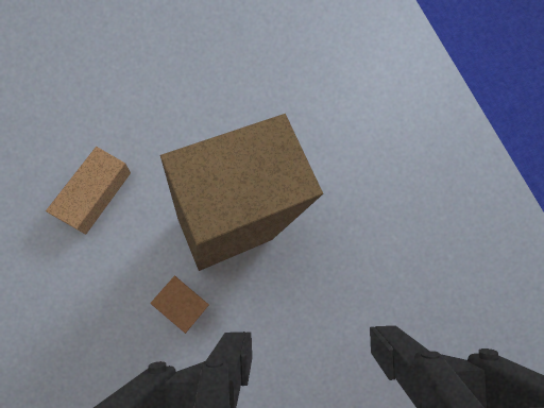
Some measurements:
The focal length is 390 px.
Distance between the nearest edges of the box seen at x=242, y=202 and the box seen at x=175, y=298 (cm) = 2.2
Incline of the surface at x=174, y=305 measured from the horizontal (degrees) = 0
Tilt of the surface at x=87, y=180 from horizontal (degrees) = 0
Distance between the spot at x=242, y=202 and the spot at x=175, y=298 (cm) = 16.1
